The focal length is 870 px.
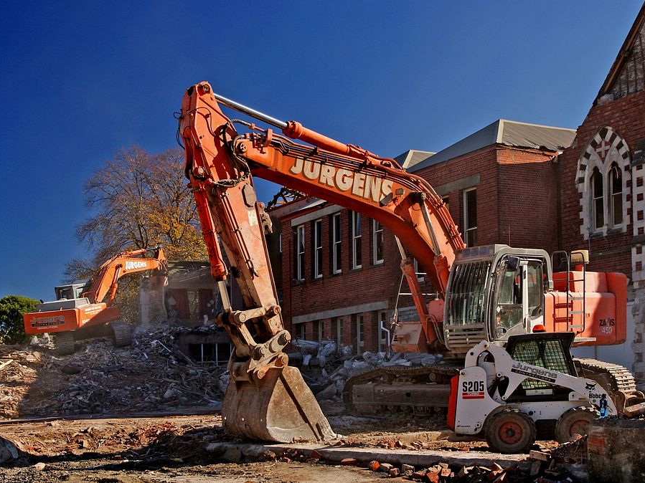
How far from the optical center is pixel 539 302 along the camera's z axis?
562 inches

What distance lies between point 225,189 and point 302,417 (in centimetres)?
353

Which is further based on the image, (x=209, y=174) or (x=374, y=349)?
(x=374, y=349)

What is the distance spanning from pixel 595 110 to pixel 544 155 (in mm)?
1963

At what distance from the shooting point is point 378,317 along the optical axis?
94.9 ft

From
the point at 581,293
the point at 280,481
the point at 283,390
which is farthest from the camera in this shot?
the point at 581,293

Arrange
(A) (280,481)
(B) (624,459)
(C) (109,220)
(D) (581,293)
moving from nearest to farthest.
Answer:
(B) (624,459) < (A) (280,481) < (D) (581,293) < (C) (109,220)

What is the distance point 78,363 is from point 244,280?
17.0 metres

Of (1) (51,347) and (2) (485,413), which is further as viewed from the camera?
(1) (51,347)

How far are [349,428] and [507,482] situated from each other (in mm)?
7054

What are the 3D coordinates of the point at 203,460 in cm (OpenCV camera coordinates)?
(-171, 314, 1249)

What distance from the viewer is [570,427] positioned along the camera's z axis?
11.5 metres

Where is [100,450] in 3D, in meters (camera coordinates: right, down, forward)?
(-3.58, 3.37, 14.05)

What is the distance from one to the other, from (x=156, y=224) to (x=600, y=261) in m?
33.3

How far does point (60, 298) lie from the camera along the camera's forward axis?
33543 mm

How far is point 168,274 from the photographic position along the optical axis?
39.9 metres

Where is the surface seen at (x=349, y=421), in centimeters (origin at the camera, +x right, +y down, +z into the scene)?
(52, 344, 1664)

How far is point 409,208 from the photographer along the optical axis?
15493mm

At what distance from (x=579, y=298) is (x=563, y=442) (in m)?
3.95

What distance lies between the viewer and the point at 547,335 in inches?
478

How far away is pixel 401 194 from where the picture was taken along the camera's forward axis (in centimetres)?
1530

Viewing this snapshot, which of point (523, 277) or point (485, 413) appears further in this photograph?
point (523, 277)

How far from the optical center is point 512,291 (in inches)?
556
